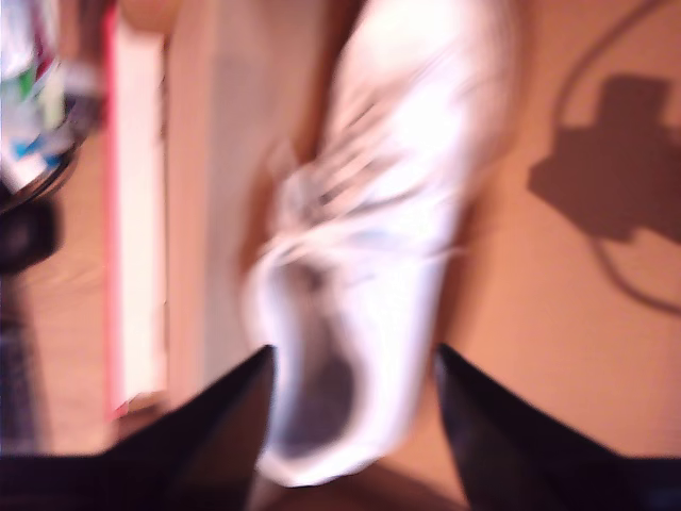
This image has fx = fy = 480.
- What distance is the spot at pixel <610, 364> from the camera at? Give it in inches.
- 9 in
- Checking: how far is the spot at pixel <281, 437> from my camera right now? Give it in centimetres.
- 25 cm
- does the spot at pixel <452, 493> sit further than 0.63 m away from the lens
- Nope
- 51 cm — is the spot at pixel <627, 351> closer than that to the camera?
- Yep
